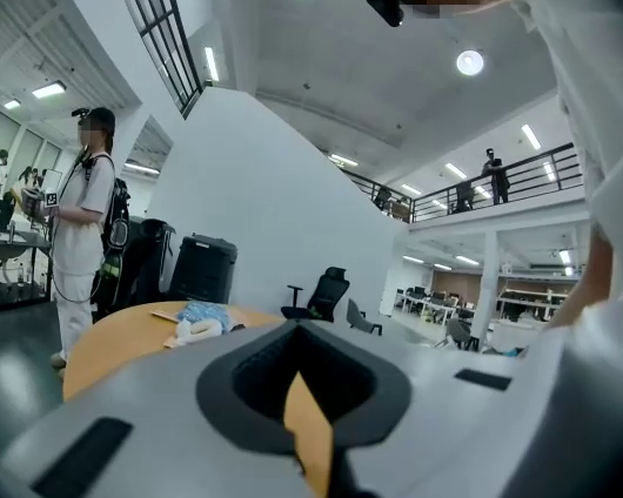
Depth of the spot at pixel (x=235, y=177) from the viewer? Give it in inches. About 75.6 inches.
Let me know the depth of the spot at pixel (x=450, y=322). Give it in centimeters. About 166.9 centimeters.
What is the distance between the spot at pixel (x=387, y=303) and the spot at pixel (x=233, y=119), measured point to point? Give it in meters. About 5.967 meters.
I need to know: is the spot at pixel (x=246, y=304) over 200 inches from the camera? No.
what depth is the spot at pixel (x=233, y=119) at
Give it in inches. About 73.7 inches.
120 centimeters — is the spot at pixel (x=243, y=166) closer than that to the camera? No.
